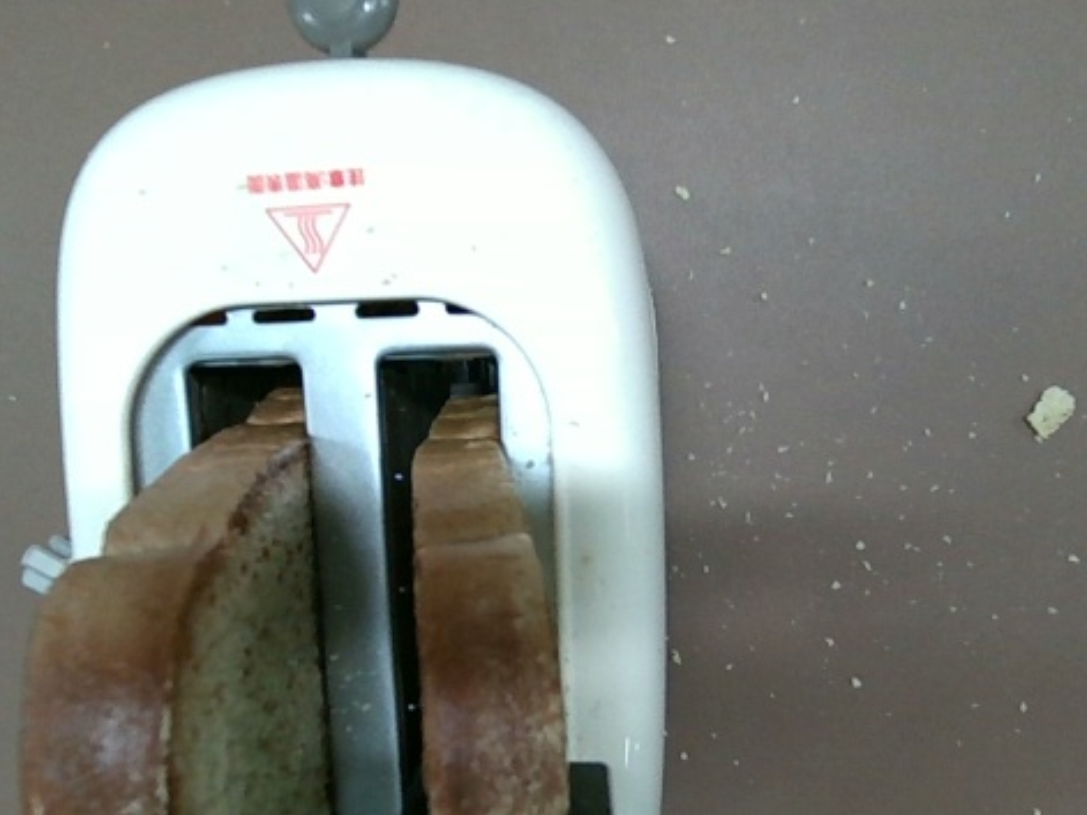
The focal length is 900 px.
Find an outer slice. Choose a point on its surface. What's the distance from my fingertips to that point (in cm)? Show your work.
Where the fingertips would meet: at (512, 814), depth ~ 16.4 cm
Outer slice: at (485, 629), depth ~ 12.0 cm
Forward = object depth - fingertip depth = 12.0 - 16.4 = -4.4 cm
Right of the fingertips ~ -0.1 cm
Down from the fingertips ~ -4.2 cm
Total distance = sqrt(forward**2 + right**2 + down**2) = sqrt((-4.4)**2 + (-0.1)**2 + (-4.2)**2) = 6.1 cm
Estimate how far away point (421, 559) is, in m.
0.130
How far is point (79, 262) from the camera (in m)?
0.182
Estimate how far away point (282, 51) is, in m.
0.334
